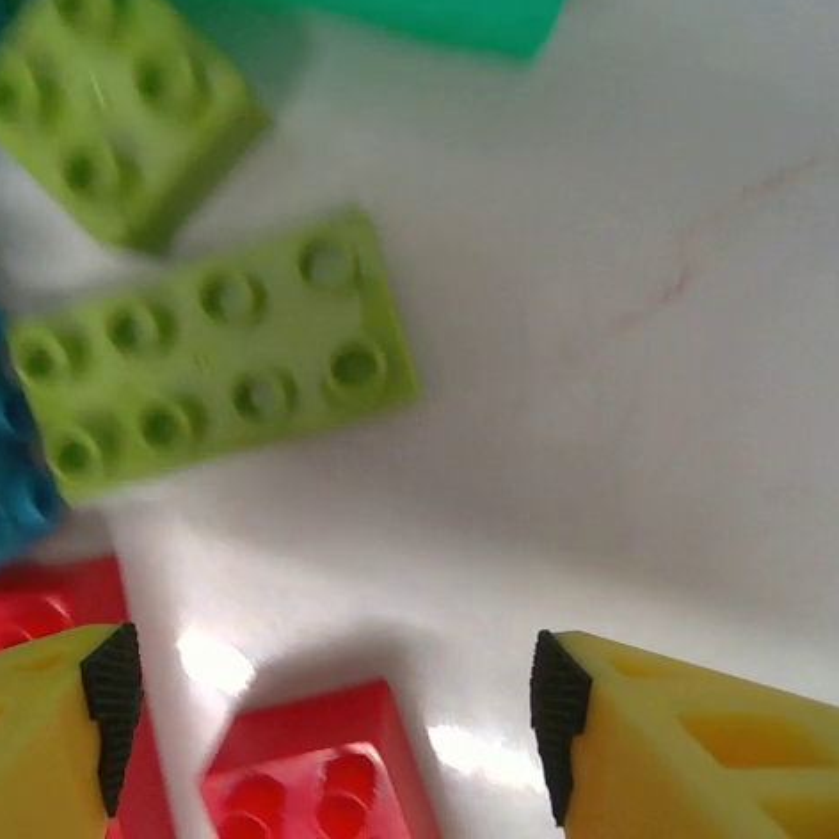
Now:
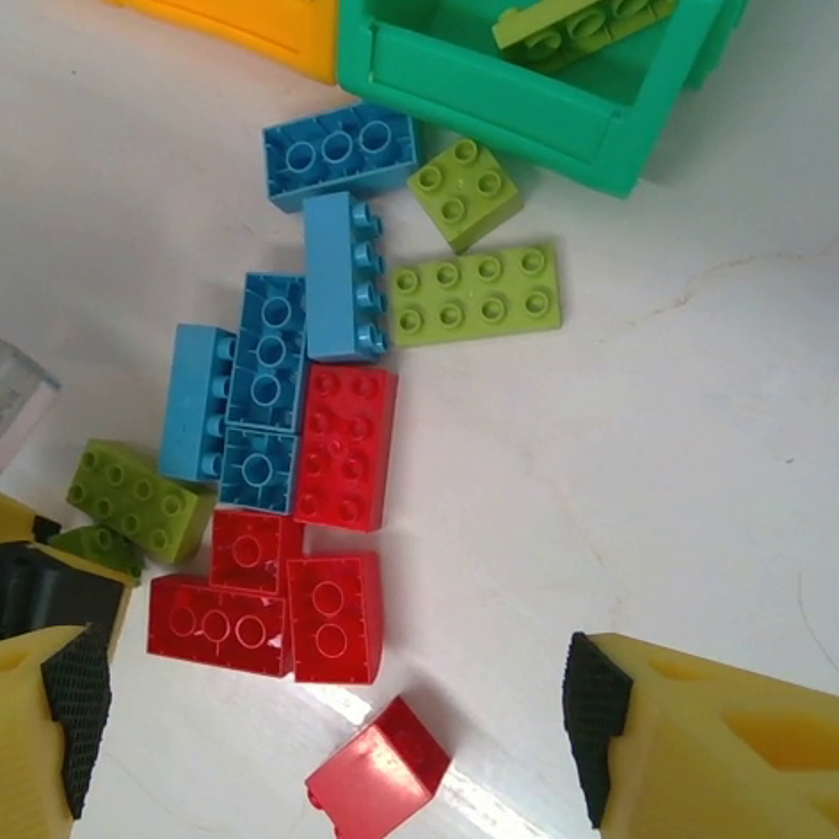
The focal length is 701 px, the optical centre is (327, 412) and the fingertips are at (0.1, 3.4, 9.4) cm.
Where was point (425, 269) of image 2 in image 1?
[87, 318]
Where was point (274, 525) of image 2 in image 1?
out of view
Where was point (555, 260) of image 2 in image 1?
[379, 250]
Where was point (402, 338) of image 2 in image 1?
[74, 490]
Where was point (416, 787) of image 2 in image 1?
out of view
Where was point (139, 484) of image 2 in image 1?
out of view
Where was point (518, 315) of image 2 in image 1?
[317, 398]
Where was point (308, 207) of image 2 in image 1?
out of view
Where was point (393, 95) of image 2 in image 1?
out of view
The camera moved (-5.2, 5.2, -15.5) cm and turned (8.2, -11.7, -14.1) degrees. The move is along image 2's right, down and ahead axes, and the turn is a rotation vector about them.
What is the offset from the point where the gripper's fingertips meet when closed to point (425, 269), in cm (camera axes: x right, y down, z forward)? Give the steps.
Same point in image 1: (87, 318)
Lens distortion: small
Without the rotation = (87, 318) rotated by (-8.2, 11.7, 14.1) degrees = (255, 385)
Parallax in x = 255 - 425 = -170 px
Pixels from centre = 255 - 327 = -72 px
Depth = (focal length * move right - pixels from centre * move ahead) / parallax = (701 * (-5.2) - (-72) * (-15.5)) / (-170) = (-3645.2 - 1116) / (-170) = -4761.2 / (-170) = 28.0 cm
Right of the camera = (x - centre x) * depth / focal length = (425 - 327) * 28.0 / 701 = 3.9 cm
Down from the camera = (y - centre y) * depth / focal length = (269 - 412) * 28.0 / 701 = -5.7 cm
From the fingertips = (right, down, depth) - fingertips = (3.9, -5.7, 28.0) - (0.1, 3.4, 9.4) = (3.8, -9.1, 18.6) cm
Between the fingers? no
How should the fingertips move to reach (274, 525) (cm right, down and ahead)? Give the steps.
Same point in image 1: out of view, so can't triangulate
Depth: about 27.8 cm
Right of the camera = (x - centre x) * depth / focal length = (274 - 327) * 27.8 / 701 = -2.1 cm
Down from the camera = (y - centre y) * depth / focal length = (525 - 412) * 27.8 / 701 = 4.5 cm
From the fingertips = (right, down, depth) - fingertips = (-2.1, 4.5, 27.8) - (0.1, 3.4, 9.4) = (-2.2, 1.1, 18.4) cm
Between the fingers? no
